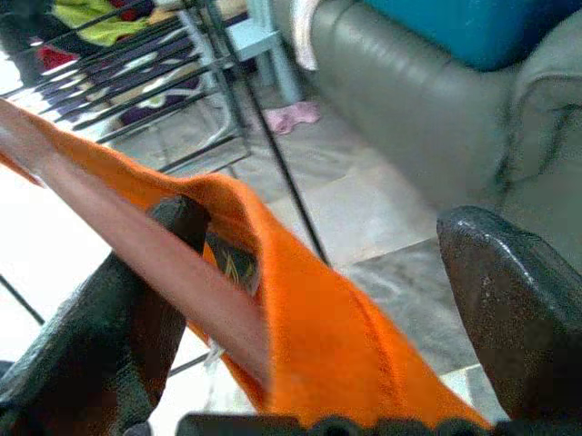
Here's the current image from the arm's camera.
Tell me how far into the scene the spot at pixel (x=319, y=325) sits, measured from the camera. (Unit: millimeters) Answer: 64 mm
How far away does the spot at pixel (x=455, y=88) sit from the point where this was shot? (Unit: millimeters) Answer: 583 mm
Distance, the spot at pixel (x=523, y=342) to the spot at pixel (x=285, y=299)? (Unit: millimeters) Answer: 43 mm
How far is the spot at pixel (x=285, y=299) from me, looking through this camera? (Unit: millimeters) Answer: 65 mm
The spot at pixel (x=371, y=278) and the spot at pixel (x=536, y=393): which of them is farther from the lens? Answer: The spot at pixel (x=371, y=278)
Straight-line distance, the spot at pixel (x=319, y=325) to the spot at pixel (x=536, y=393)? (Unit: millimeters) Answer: 39 mm
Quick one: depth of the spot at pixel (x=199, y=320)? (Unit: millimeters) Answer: 64 mm
